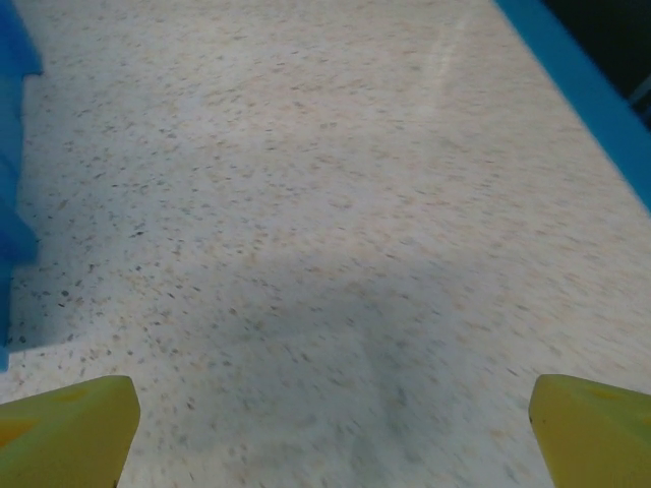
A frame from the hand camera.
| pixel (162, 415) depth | 6.4 inches |
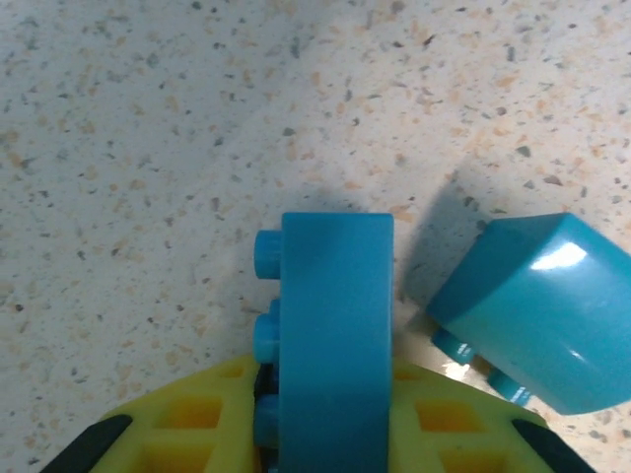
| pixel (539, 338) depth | 2.7 inches |
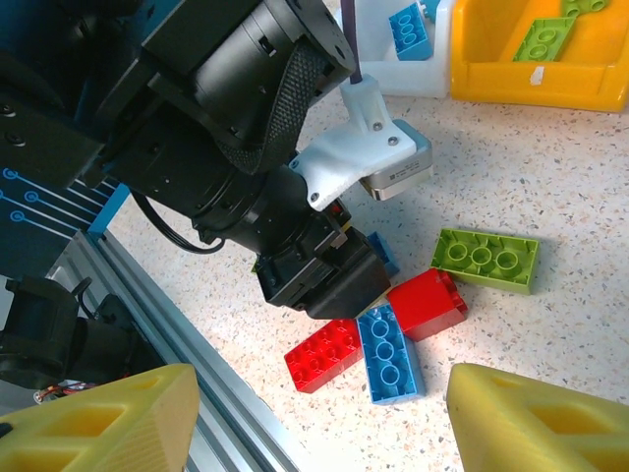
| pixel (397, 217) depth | 12.9 inches |
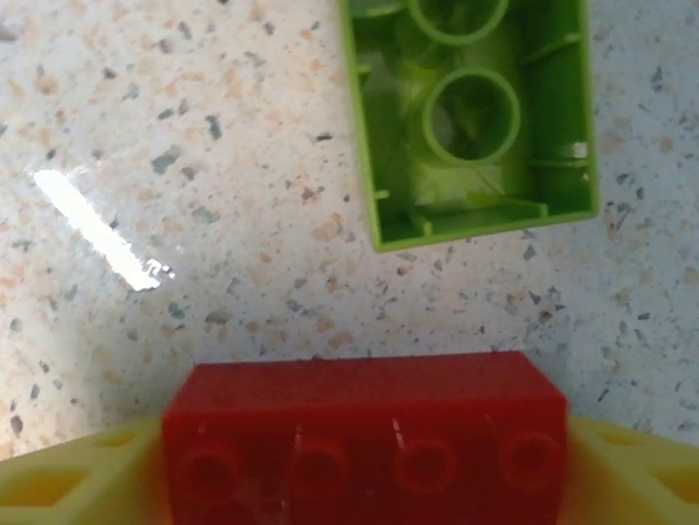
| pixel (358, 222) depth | 3.5 inches |
